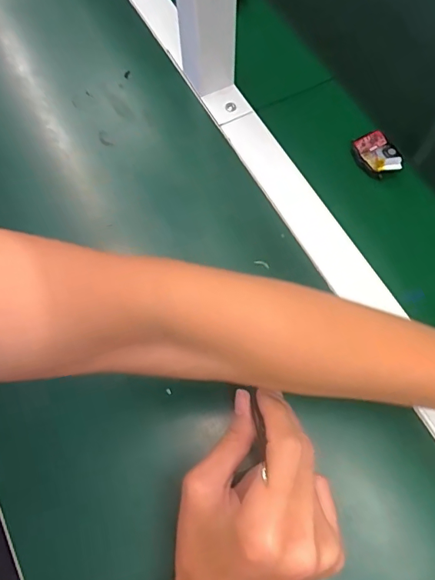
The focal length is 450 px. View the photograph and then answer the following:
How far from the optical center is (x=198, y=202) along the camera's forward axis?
42.2cm

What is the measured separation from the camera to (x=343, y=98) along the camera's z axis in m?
0.489

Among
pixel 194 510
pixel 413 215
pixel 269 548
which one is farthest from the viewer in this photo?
pixel 413 215

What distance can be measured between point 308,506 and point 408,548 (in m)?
0.129

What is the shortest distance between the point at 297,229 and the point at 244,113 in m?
0.125

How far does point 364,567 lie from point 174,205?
1.063 feet

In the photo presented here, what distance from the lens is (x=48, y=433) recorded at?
380 mm

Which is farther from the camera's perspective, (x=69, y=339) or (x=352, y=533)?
(x=352, y=533)

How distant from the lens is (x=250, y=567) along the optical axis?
0.225m

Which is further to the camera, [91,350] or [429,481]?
[429,481]

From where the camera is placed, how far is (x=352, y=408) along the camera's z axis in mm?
339

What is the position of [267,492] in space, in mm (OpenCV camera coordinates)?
(25, 103, 231)

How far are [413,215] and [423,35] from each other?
1.010 feet

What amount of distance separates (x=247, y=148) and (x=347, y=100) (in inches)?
5.33

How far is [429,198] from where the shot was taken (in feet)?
1.834

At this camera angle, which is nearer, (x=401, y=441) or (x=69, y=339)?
(x=69, y=339)

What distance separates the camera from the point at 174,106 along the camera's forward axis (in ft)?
1.480

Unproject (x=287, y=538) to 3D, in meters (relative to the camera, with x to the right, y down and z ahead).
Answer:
(0.035, 0.123, 0.226)

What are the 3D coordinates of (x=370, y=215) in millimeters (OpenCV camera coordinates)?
(201, -97, 595)

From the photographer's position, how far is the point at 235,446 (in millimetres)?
276

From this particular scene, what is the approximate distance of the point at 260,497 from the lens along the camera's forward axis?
0.231 meters

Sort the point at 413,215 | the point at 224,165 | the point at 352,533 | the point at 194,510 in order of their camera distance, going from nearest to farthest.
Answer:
the point at 194,510, the point at 352,533, the point at 224,165, the point at 413,215

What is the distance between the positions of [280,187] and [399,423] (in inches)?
9.45
